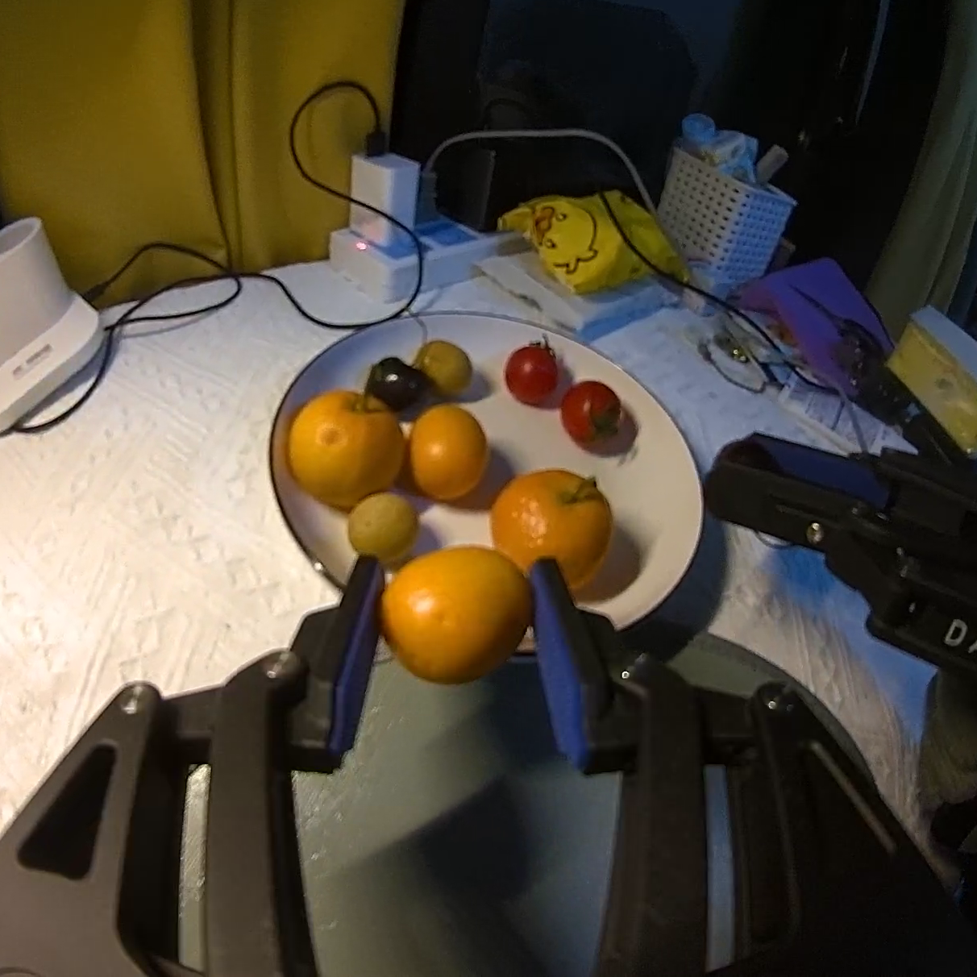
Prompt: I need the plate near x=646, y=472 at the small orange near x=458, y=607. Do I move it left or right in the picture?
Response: Left

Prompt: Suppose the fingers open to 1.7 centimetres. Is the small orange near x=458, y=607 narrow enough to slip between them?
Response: No

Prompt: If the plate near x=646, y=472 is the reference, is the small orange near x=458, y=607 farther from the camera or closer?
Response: Closer

